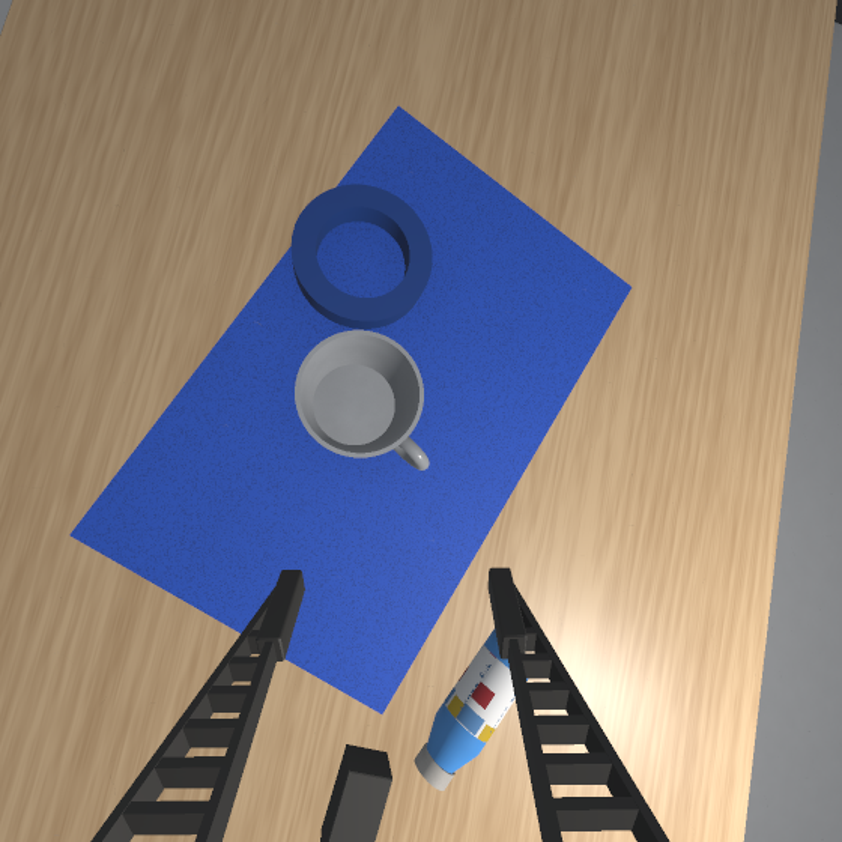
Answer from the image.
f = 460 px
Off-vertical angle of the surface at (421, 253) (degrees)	90
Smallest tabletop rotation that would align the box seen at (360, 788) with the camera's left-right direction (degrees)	73
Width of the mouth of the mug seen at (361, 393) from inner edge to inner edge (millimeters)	82
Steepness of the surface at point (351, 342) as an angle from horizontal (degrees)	86
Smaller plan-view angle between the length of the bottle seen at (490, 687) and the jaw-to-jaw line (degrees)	50
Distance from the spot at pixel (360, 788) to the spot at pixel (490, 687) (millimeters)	117
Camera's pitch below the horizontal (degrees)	77
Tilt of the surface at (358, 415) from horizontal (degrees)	0
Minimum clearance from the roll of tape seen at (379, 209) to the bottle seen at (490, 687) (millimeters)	269
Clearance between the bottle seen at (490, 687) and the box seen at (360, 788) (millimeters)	19
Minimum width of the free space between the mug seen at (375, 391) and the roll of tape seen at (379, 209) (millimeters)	25
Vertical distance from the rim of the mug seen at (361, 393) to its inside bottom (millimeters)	69
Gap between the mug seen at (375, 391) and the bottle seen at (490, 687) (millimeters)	148
